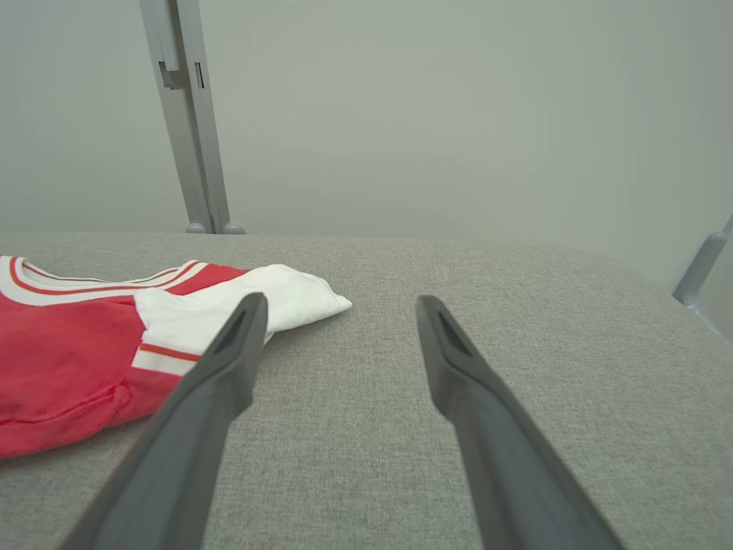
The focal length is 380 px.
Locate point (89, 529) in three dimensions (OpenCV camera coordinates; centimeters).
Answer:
(-3.8, 3.5, 4.7)

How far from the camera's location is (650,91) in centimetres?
60.4

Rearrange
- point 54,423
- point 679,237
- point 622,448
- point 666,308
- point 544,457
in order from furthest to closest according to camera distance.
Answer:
point 679,237, point 666,308, point 622,448, point 54,423, point 544,457

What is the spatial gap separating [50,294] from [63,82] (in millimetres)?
485

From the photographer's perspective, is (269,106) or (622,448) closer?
(622,448)

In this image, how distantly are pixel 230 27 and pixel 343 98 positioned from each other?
7.35 inches

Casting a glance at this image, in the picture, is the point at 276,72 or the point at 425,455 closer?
the point at 425,455

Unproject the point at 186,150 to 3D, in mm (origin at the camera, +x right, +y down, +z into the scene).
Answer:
(-296, -205, 595)

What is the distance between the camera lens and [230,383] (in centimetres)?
7.9

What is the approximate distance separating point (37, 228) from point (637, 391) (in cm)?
88.8

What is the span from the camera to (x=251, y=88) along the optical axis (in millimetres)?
552

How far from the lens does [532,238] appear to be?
734 mm

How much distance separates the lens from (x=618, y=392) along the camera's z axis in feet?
0.790

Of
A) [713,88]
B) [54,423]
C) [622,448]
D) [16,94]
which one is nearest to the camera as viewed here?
[54,423]

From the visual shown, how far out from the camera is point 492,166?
0.650 meters

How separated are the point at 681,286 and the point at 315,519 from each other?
95.3 cm

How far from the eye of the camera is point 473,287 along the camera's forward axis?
12.57 inches

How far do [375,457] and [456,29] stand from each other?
57.2cm

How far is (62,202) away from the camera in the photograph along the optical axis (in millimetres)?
616

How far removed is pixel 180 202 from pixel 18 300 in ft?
1.462

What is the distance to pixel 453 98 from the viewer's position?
586 millimetres

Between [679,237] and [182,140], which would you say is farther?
[679,237]

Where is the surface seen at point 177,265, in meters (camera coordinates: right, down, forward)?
(-0.164, -0.008, 0.312)
